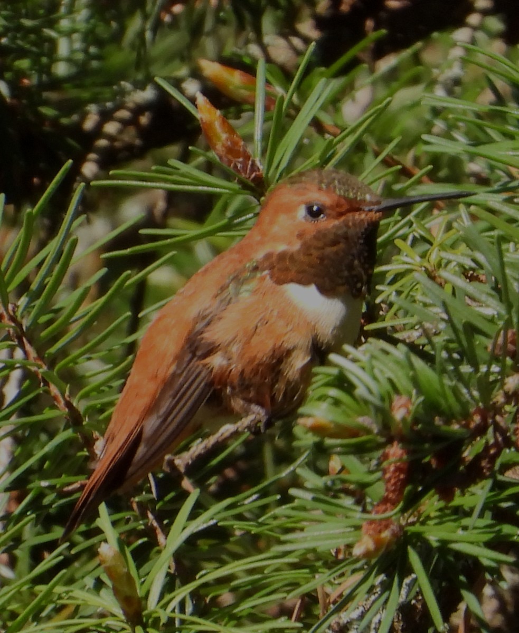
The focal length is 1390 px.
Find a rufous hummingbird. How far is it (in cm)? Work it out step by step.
Pixel: (247, 324)
Opposite edges: (63, 536), (374, 194)
Size in pixels = √((374 - 63)² + (536 - 194)²) = 462 px
Physical size ≈ 7.0 cm
Distance from the camera = focal length · physical size / size in pixels = 1390 · 7.0 / 462 = 21.1 cm
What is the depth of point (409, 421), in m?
0.144
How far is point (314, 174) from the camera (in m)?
0.205
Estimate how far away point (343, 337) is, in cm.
19.7
